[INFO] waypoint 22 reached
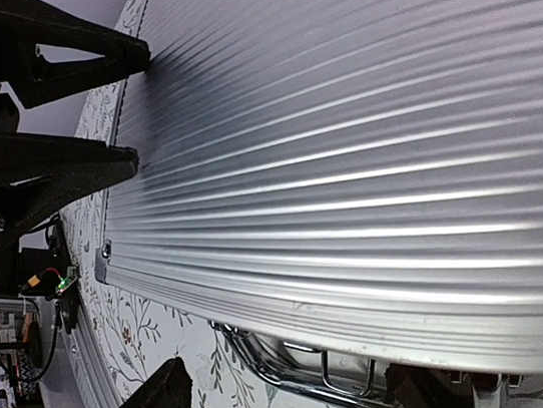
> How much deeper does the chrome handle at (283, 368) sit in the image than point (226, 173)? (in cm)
5.5 centimeters
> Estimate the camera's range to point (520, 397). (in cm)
7.3 centimeters
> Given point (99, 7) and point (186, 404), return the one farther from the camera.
Point (99, 7)
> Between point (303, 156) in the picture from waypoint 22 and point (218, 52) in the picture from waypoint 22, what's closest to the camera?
Point (303, 156) in the picture from waypoint 22
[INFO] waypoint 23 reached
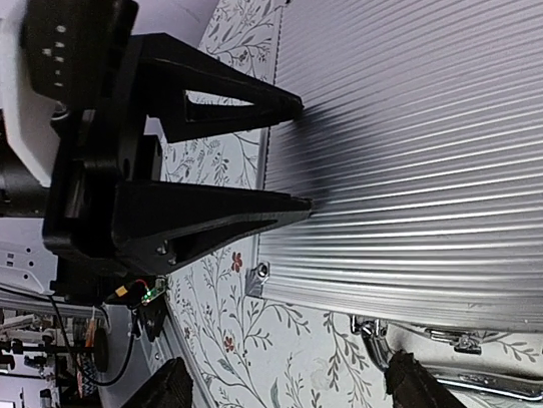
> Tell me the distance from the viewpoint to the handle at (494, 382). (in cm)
11.7 centimeters
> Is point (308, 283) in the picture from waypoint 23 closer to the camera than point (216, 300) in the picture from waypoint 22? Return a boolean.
False
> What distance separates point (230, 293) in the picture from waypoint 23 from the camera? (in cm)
30.5 centimeters
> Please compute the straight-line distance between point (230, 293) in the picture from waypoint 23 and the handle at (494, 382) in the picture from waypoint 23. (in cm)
23.3 centimeters
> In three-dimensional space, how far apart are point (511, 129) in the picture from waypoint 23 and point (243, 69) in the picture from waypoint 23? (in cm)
33.2 centimeters
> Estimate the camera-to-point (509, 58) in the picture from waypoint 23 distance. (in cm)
8.5 centimeters
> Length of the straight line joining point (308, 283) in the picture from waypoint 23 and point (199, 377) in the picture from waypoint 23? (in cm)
25.6 centimeters
